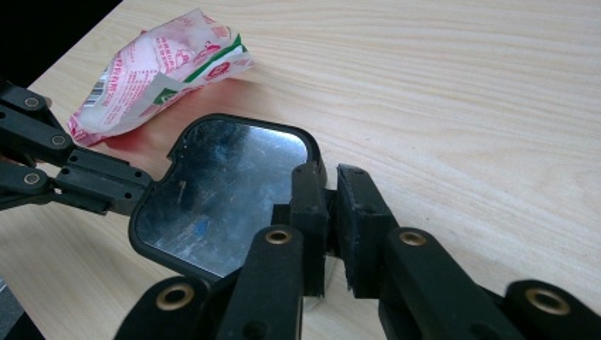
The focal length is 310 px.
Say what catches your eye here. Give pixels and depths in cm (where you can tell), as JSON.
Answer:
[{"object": "packet", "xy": [162, 67]}, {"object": "lid", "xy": [220, 197], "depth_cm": 11.4}]

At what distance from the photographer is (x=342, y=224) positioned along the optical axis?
0.296ft

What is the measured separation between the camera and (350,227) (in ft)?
0.263

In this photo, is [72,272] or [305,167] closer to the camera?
[305,167]

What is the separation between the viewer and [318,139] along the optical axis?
23.8 cm

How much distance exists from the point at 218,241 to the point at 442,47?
0.792 feet

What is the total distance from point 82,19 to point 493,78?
0.610 meters

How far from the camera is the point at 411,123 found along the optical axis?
22.3 centimetres

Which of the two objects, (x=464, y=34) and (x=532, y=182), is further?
(x=464, y=34)

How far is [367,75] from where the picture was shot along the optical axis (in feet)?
0.844

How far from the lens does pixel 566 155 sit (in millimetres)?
184

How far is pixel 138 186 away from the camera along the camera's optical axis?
0.150 metres

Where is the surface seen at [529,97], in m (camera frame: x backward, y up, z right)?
(-0.209, 0.050, 0.157)

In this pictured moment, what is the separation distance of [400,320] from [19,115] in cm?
17.5

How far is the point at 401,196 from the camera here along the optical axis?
198 mm

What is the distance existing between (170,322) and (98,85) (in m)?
0.322

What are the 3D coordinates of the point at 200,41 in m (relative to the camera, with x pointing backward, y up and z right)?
(-0.251, 0.105, -0.081)

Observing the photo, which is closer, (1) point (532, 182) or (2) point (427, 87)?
(1) point (532, 182)
